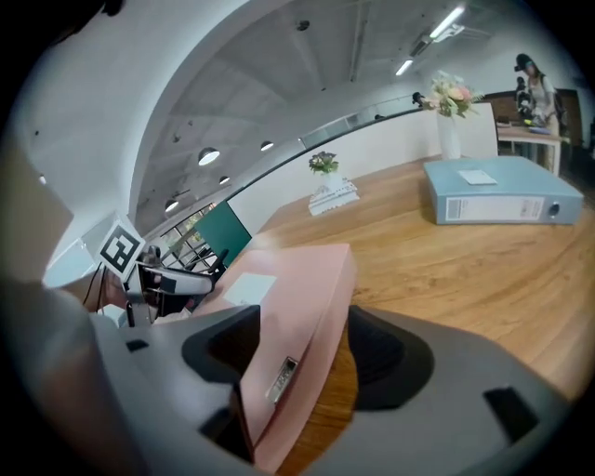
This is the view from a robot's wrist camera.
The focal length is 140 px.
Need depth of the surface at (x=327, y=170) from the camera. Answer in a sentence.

Relative to the camera, the surface at (x=327, y=170) sits at a depth of 0.461 metres.

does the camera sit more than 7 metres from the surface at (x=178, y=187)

nope

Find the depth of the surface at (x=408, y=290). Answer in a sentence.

The surface at (x=408, y=290) is at a depth of 0.142 metres.

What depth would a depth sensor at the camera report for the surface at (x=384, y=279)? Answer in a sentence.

Measured from the camera, the surface at (x=384, y=279) is 0.172 metres away.

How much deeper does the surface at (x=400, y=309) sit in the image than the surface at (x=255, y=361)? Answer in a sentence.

The extra depth of the surface at (x=400, y=309) over the surface at (x=255, y=361) is 0.045 metres.

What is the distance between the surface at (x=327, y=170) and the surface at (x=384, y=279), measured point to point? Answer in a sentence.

The surface at (x=384, y=279) lies at a distance from the surface at (x=327, y=170) of about 0.410 metres.

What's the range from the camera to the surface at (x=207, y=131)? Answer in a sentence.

The surface at (x=207, y=131) sits 2.884 metres from the camera.

